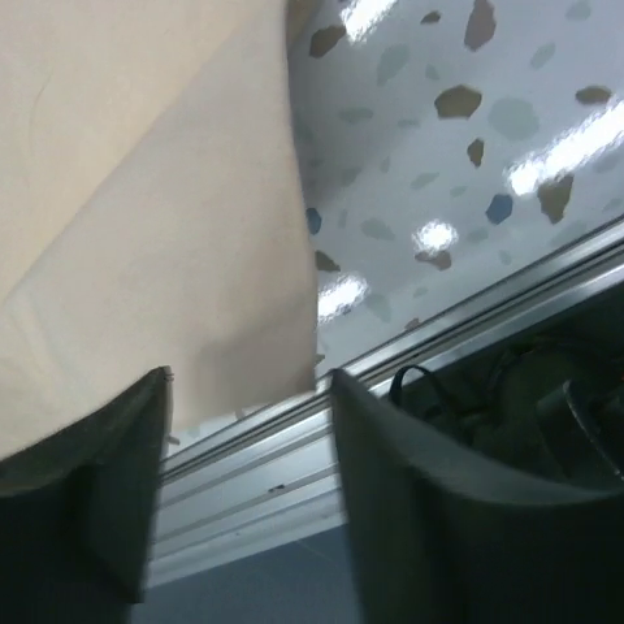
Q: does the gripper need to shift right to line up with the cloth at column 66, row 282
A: no
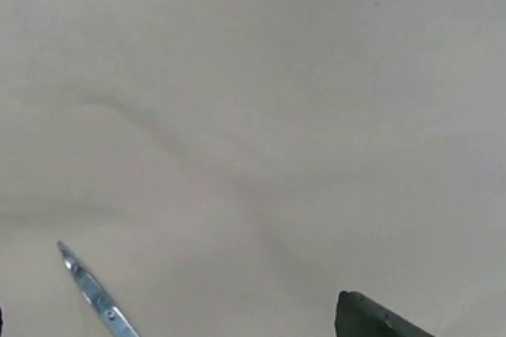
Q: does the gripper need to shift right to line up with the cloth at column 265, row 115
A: yes
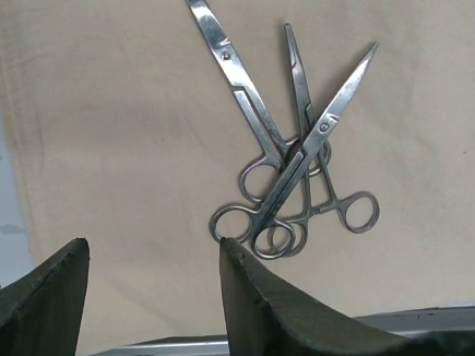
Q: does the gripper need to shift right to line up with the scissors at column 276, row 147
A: yes
